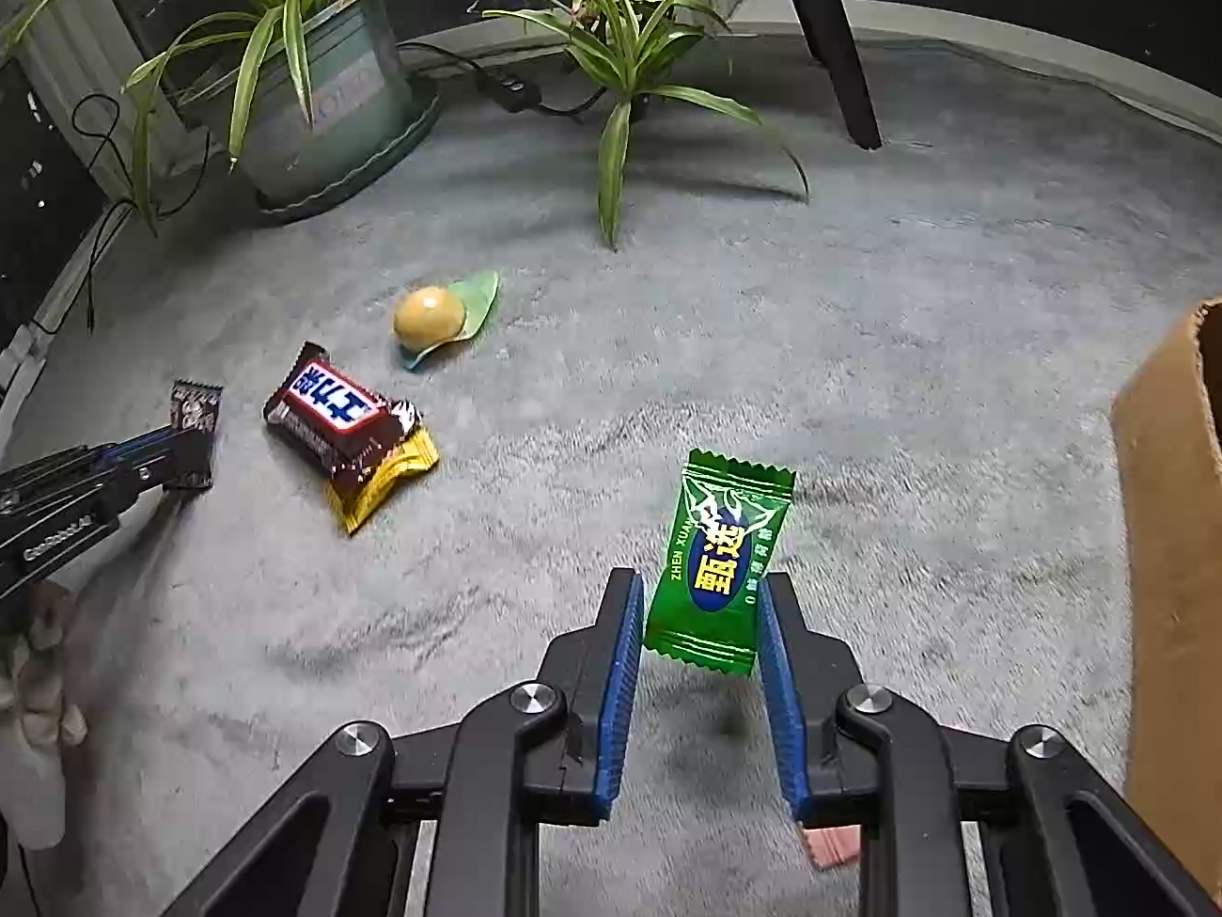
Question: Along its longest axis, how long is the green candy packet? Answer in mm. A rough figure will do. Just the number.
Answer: 47

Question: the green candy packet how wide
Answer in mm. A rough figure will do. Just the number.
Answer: 21

